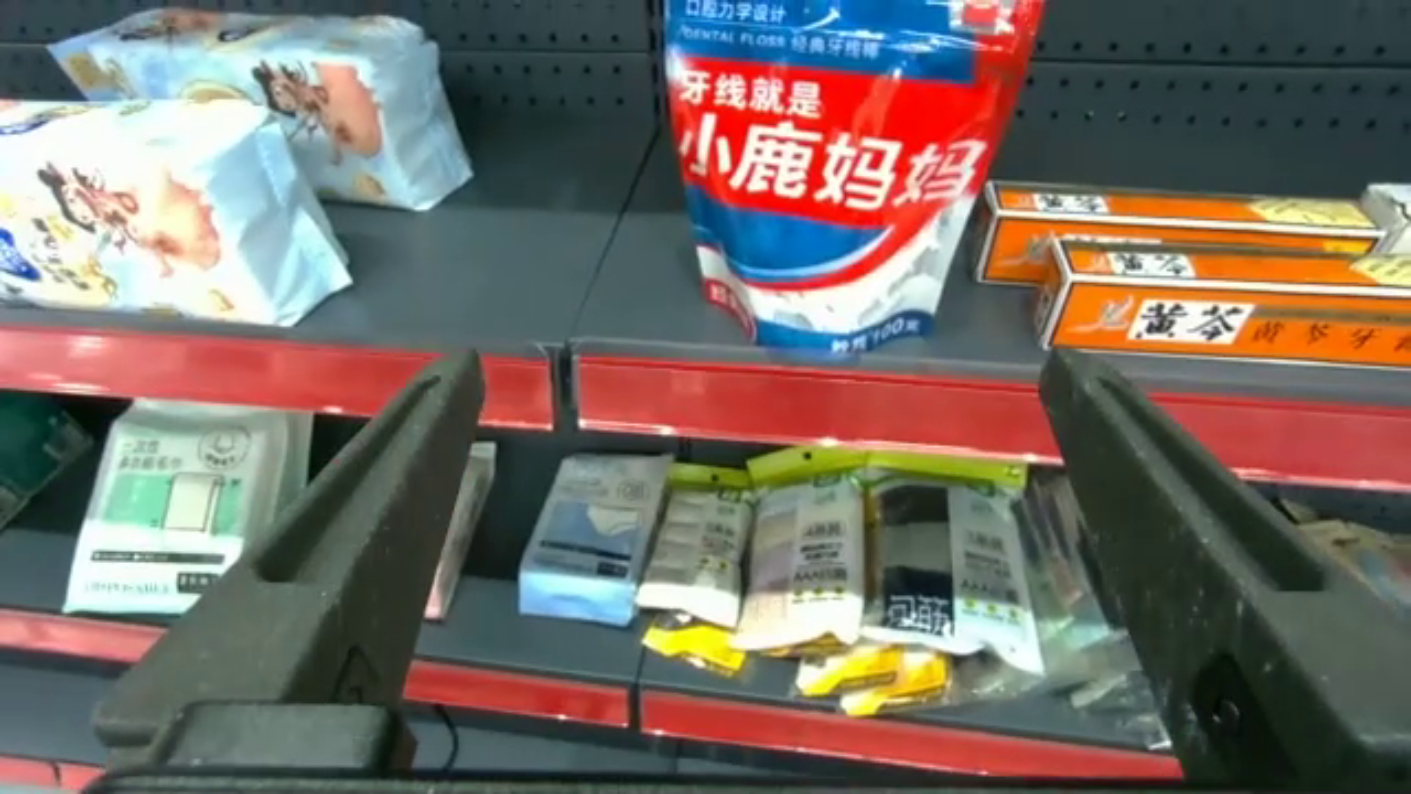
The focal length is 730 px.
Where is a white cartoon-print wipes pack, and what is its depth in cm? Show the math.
Pixel: (164, 219)
Endpoints: (174, 311), (176, 101)
Size in the image = √((176 − 174)² + (311 − 101)²) = 210 px
Real size ≈ 10.9 cm
Depth = focal length × real size / size in the image = 730 × 10.9 / 210 = 37.9 cm
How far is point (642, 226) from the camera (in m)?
0.471
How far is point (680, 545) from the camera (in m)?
0.728
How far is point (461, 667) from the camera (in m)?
0.701
